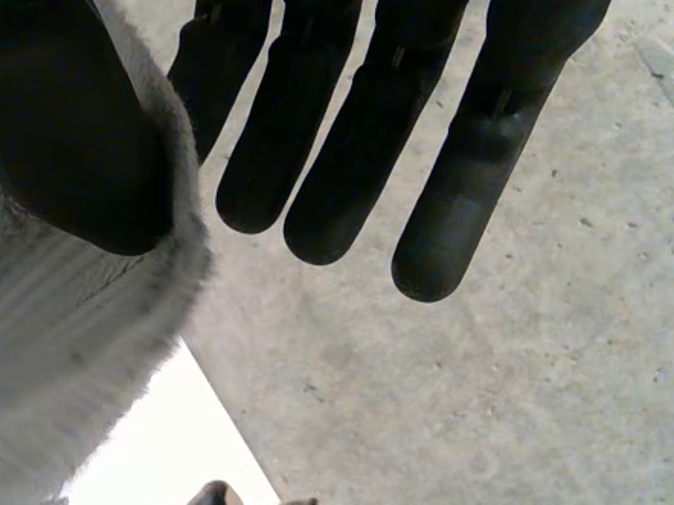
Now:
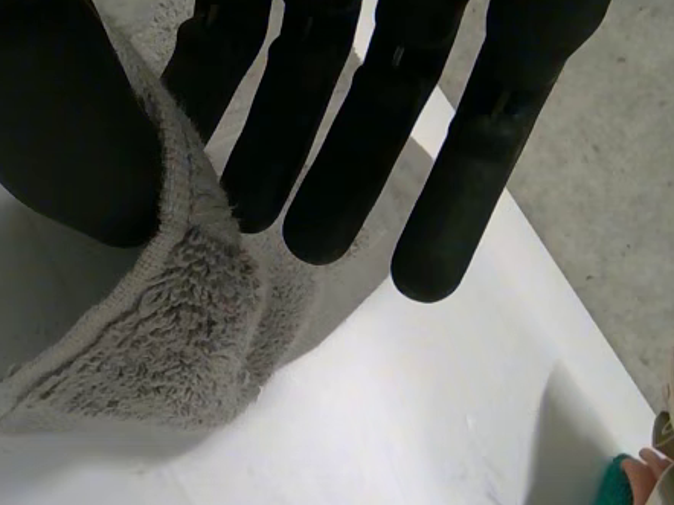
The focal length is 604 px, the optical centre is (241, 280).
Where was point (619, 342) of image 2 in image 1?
[267, 464]
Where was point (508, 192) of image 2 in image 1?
[182, 340]
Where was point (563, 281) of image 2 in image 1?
[222, 415]
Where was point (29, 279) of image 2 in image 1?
out of view
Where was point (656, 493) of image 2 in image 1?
out of view
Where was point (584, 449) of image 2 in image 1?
out of view
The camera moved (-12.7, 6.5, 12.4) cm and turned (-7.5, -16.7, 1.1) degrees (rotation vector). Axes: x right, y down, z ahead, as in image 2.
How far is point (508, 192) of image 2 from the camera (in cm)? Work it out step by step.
In image 1: (182, 340)
Lens distortion: small
With the camera's turn undone = (182, 340) rotated by (7.5, 16.7, -1.1) degrees = (360, 260)
Shift in x = 360 - 508 = -148 px
Pixels from centre = 360 - 241 = 119 px
Depth = (focal length * move right - pixels from centre * move ahead) / shift = (604 * (-12.7) - 119 * 12.4) / (-148) = (-7670.8 - 1475.6) / (-148) = -9146.4 / (-148) = 61.8 cm
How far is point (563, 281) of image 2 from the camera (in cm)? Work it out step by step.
In image 1: (222, 415)
Lens distortion: small
With the camera's turn undone = (222, 415) rotated by (7.5, 16.7, -1.1) degrees = (402, 335)
Shift in x = 402 - 563 = -161 px
Pixels from centre = 402 - 241 = 161 px
Depth = (focal length * move right - pixels from centre * move ahead) / shift = (604 * (-12.7) - 161 * 12.4) / (-161) = (-7670.8 - 1996.4) / (-161) = -9667.2 / (-161) = 60.0 cm
